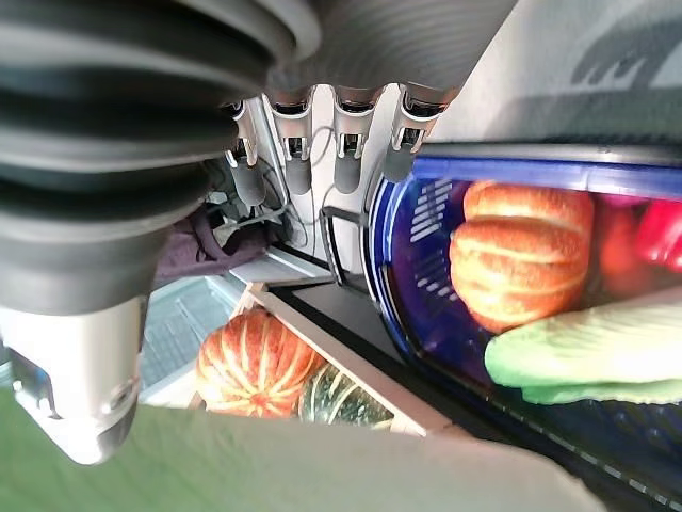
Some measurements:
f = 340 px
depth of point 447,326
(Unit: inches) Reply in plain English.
From the lens, point 447,326 is about 21.0 in away.
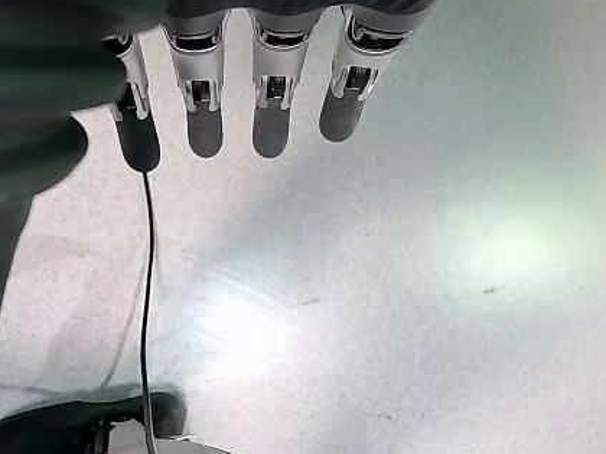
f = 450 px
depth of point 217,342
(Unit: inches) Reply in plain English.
From the lens, point 217,342 is about 21.5 in away.
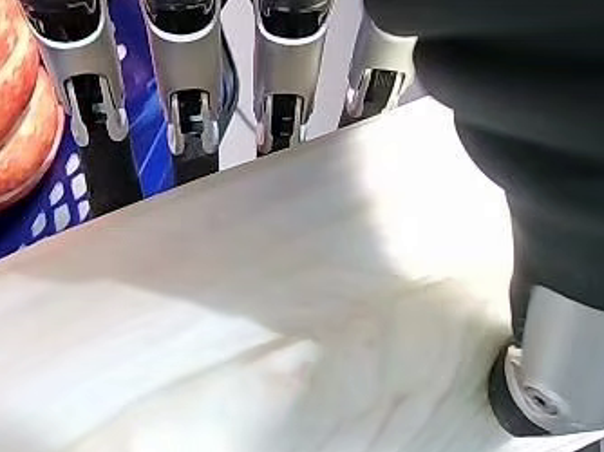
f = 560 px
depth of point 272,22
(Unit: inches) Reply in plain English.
From the lens, point 272,22 is about 4.9 in away.
